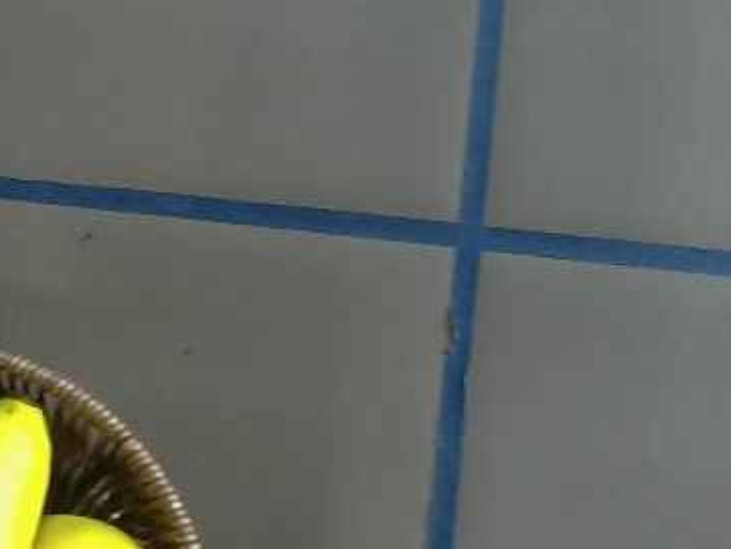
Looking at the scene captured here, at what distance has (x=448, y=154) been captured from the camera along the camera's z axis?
1.274ft

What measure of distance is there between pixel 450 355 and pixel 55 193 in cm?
18.0

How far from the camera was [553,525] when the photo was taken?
38.3 centimetres

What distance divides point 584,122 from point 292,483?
18.7cm

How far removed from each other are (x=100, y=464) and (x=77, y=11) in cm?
19.4

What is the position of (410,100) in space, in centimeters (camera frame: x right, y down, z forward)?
(1.8, -7.2, 38.9)

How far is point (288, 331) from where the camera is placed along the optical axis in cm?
38.6

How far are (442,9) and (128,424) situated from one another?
0.712 ft

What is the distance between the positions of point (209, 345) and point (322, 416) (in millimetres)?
55

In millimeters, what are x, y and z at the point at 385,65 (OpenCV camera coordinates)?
(8, -87, 390)

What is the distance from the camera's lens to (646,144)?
0.387 m

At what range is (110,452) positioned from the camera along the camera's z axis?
0.353 meters

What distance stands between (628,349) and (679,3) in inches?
5.54

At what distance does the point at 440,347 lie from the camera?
38.5 cm

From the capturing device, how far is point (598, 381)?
38.4cm

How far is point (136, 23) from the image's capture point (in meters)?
0.393

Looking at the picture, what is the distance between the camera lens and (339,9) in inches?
15.42

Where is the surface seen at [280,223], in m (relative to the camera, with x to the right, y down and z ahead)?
(-0.035, -0.021, 0.388)
